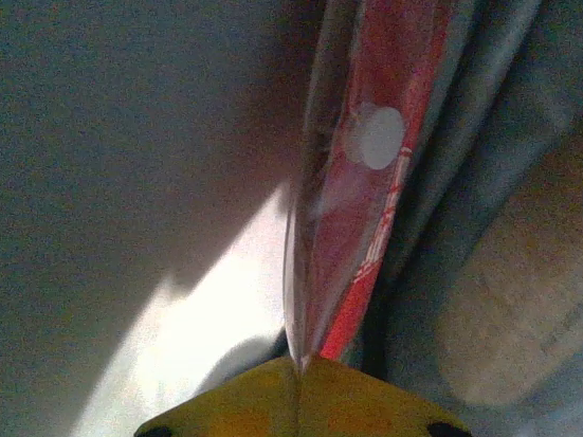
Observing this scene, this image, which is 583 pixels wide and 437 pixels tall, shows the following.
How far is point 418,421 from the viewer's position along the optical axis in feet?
0.207

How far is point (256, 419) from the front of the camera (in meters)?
0.065

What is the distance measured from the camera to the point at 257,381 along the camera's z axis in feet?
0.256

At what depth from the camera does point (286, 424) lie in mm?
63

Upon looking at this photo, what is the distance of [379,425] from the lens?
6.2 centimetres
